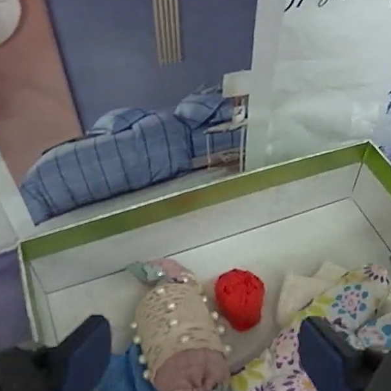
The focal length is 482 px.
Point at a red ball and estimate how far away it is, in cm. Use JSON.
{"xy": [239, 299], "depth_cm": 32.3}
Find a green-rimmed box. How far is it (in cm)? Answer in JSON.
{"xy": [197, 199], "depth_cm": 34.0}
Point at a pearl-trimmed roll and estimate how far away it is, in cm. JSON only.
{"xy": [181, 321], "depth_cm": 28.8}
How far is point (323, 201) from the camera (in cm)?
40.8
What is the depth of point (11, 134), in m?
0.29
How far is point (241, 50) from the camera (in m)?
0.29
